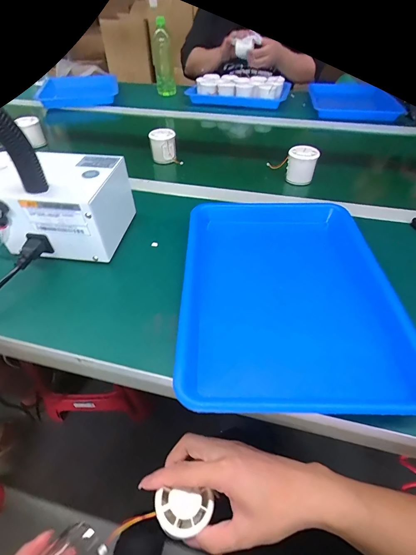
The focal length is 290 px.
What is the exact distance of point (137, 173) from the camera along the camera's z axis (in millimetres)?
1074

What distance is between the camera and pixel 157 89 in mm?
1059

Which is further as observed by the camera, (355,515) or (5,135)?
(5,135)

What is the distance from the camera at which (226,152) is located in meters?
0.721

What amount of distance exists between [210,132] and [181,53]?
1.668 feet

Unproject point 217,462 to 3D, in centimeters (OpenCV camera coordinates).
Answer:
(0.9, 18.0, 28.3)

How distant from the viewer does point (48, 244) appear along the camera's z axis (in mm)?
410

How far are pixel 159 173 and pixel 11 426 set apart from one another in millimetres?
920

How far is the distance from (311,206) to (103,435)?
3.305ft

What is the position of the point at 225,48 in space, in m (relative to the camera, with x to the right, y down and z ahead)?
(0.063, -0.835, 1.058)

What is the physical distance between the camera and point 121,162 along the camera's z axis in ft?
1.402

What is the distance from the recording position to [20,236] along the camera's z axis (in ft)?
1.346

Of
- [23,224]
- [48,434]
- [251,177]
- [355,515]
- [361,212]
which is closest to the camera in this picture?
[355,515]

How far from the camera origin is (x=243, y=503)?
0.265 meters

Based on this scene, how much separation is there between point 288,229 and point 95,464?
101.6 cm

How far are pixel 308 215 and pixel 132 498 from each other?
1075 millimetres

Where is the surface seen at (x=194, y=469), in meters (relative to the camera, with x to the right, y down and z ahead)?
(-0.013, 0.187, 0.283)

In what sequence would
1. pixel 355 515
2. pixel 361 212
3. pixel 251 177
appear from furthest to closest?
1. pixel 251 177
2. pixel 361 212
3. pixel 355 515

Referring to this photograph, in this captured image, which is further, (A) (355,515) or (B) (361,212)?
(B) (361,212)

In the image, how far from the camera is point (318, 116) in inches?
34.89

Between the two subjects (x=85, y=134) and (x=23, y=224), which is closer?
(x=23, y=224)

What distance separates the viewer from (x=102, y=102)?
0.997 metres

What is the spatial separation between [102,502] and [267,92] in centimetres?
141.1
